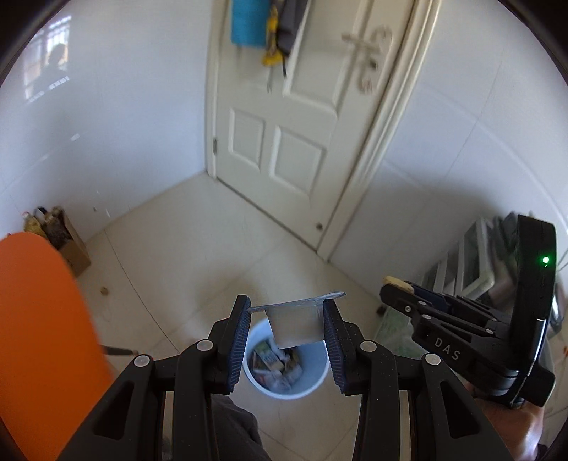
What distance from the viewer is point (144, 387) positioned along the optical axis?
4.6 centimetres

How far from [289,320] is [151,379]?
7.7 centimetres

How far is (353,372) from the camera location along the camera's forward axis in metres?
0.06

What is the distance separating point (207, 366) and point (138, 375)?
0.03 m

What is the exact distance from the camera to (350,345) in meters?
0.07

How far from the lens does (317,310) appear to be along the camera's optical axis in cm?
11.1

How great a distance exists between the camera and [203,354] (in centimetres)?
6.5

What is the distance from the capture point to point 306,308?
113 millimetres

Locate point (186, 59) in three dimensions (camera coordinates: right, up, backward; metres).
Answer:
(-0.403, 0.767, -0.658)

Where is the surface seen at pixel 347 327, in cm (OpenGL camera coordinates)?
(2.9, -3.9, -8.6)

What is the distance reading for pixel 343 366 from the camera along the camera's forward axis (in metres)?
0.07

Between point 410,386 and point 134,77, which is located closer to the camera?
point 410,386

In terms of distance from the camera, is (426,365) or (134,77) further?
(134,77)

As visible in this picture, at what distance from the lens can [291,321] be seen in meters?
0.11
